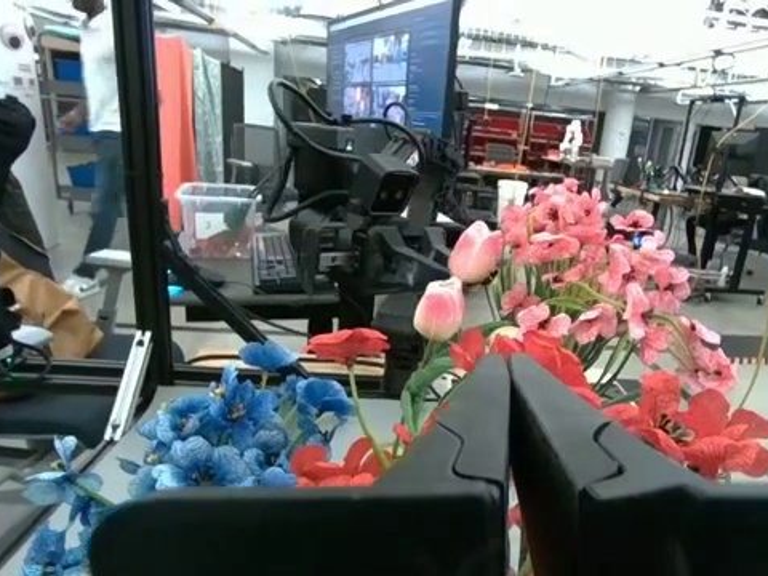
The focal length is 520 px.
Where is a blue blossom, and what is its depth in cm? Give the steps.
Position in the image: (263, 354)
Edges: (246, 346), (286, 366)
Size in pixels = √((286 - 246)² + (366 - 346)²) = 45 px
Physical size ≈ 2.6 cm
Depth = focal length · physical size / size in pixels = 520 · 2.6 / 45 = 30.0 cm
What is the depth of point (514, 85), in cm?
530.3
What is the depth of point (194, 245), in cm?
123.1
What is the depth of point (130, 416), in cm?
70.3
